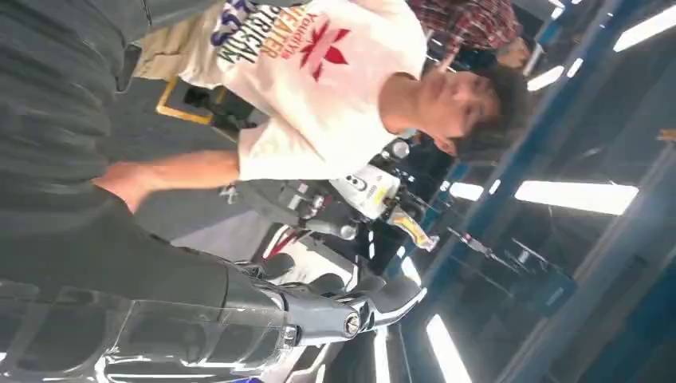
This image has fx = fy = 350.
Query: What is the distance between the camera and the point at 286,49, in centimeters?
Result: The point at 286,49 is at a depth of 79.1cm.
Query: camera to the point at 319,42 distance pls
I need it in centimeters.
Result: The depth of the point at 319,42 is 78.4cm.
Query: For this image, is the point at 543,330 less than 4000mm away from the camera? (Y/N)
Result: Y
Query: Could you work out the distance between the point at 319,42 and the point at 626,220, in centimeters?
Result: Measured point to point, the point at 319,42 and the point at 626,220 are 221.2cm apart.
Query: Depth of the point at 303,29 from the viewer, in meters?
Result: Measured from the camera, the point at 303,29 is 0.788m away.
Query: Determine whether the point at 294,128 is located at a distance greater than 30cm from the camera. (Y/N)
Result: Y
